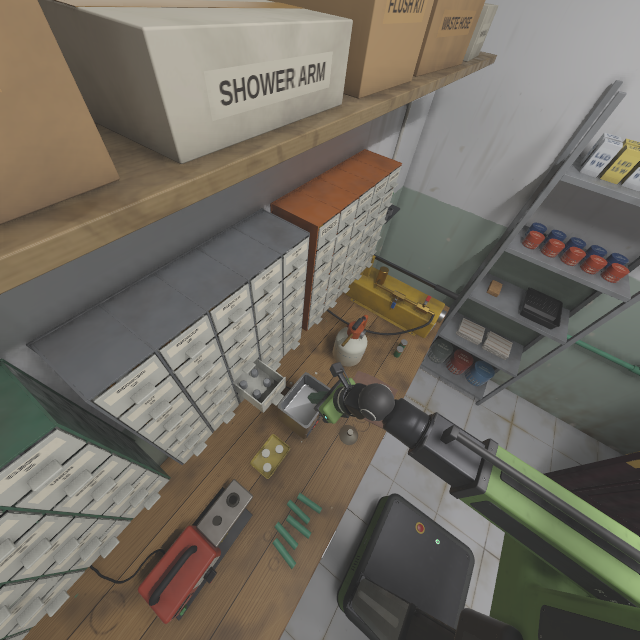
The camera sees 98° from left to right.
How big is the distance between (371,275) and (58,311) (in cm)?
129.8

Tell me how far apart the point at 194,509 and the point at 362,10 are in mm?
1275

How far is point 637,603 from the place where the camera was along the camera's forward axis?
377 mm

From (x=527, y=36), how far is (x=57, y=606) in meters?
2.27

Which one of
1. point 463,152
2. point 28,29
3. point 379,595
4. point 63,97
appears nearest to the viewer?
point 28,29

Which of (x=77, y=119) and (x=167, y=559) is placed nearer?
(x=77, y=119)

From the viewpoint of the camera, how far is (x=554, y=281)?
159.7 centimetres

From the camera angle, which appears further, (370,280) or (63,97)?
(370,280)

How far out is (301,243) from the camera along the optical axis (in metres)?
0.67

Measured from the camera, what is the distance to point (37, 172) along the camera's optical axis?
187 mm

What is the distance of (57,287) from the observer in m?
0.43

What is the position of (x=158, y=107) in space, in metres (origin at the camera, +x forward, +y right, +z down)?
(0.227, -0.134, -0.176)

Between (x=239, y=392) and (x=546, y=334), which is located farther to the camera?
(x=546, y=334)

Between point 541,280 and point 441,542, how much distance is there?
155.5 cm

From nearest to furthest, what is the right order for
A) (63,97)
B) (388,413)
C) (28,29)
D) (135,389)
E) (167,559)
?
(28,29) < (63,97) < (135,389) < (388,413) < (167,559)

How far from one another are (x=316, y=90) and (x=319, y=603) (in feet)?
6.73

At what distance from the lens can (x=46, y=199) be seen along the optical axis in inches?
7.76

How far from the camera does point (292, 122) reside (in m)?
0.35

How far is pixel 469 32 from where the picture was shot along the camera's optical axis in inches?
27.38

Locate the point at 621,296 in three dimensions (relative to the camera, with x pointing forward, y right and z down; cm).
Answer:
(121.4, 133.4, -10.4)

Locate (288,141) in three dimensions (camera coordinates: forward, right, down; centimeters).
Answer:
(32.2, -3.7, -20.9)

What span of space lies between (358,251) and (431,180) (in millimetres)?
922

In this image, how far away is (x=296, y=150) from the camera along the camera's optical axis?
0.34 m
